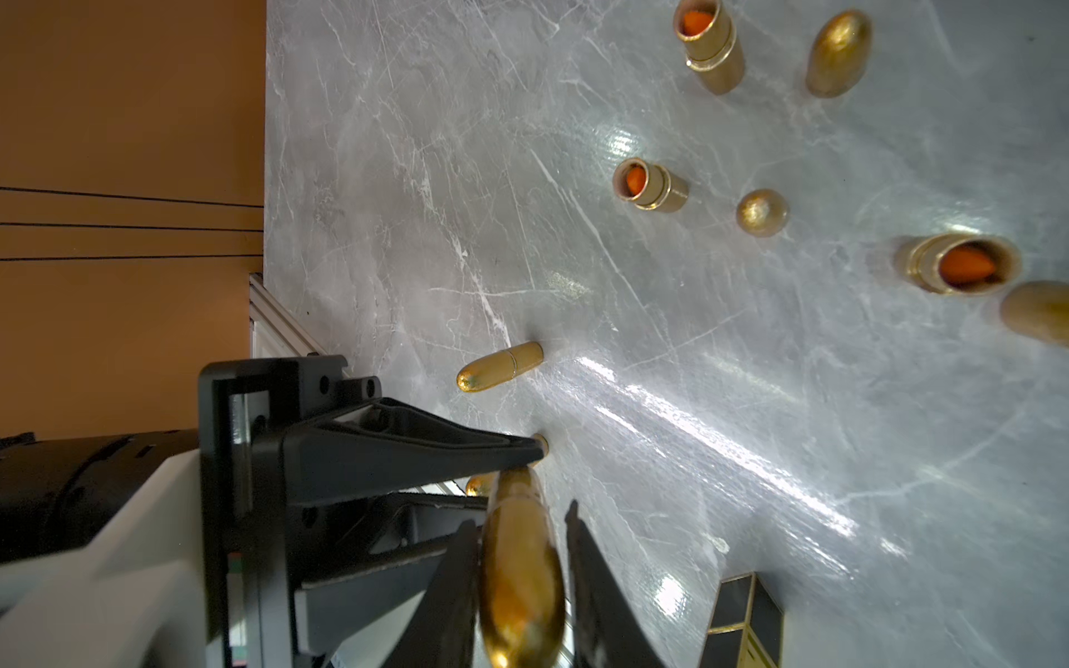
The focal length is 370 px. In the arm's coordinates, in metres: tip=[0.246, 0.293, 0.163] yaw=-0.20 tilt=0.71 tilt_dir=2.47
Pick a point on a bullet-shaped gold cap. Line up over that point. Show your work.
Bullet-shaped gold cap: at (499, 367)
Where the gripper would land: (686, 386)
Error right in the picture ≈ -0.099 m
Error up in the picture ≈ 0.003 m
Picture right, in the arm's axes = (cos(yaw), sin(yaw)) = (cos(-0.20), sin(-0.20)) = (0.980, -0.199)
Picture up, in the arm's axes = (-sin(yaw), cos(yaw)) = (0.199, 0.980)
Move = error right · picture right + error up · picture up = -0.099 · (0.980, -0.199) + 0.003 · (0.199, 0.980) = (-0.096, 0.023) m
Goal = tip + move = (0.246, 0.293) + (-0.096, 0.023) = (0.150, 0.316) m
Distance to move = √((-0.096)² + 0.023²) = 0.099 m
Lined up already (within 0.02 m)? 0.099 ≥ 0.02, so no
